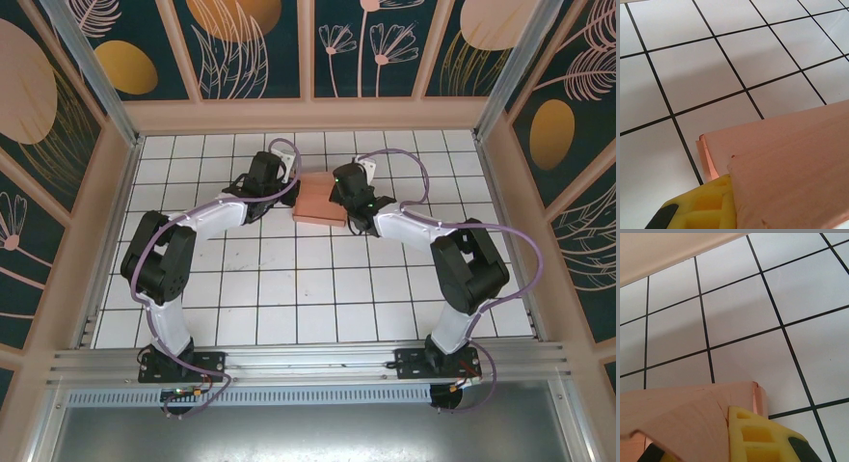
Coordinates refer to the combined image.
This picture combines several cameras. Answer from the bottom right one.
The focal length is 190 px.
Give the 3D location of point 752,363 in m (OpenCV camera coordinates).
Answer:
(0.021, 0.019, 0.228)

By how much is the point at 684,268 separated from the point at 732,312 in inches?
5.80

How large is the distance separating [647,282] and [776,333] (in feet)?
0.885

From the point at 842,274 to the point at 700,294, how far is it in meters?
0.200

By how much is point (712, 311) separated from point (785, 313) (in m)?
0.103

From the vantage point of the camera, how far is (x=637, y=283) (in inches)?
14.07

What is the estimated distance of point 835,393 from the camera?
19.2 centimetres

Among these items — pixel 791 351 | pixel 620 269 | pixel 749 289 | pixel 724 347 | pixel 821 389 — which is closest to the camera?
pixel 821 389

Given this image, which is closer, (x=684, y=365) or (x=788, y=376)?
(x=788, y=376)

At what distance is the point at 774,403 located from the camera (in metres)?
0.202

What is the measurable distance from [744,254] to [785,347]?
180 mm

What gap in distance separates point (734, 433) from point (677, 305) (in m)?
0.272

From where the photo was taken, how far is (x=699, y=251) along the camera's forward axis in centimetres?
34.6

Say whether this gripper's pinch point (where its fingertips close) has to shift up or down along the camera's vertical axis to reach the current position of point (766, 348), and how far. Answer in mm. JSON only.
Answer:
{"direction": "up", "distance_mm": 34}

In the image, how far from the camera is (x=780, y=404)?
0.200 m

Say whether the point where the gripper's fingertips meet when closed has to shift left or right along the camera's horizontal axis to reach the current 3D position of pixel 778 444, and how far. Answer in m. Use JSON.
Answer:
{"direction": "right", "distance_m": 0.017}

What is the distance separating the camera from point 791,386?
0.205 m

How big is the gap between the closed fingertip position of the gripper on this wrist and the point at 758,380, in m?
0.128

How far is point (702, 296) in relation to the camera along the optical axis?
29.6 cm

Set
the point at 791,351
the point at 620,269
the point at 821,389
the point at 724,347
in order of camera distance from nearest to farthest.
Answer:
the point at 821,389
the point at 791,351
the point at 724,347
the point at 620,269

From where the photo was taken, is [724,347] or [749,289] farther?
[749,289]

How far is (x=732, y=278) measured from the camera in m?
0.296

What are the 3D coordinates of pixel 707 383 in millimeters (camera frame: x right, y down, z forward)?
(-33, 45, 231)

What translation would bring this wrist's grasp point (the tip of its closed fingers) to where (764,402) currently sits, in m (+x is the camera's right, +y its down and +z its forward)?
(0.034, 0.020, 0.099)

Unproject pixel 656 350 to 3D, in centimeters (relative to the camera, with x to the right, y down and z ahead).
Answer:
(-11.7, 0.4, 27.5)

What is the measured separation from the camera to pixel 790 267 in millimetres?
275
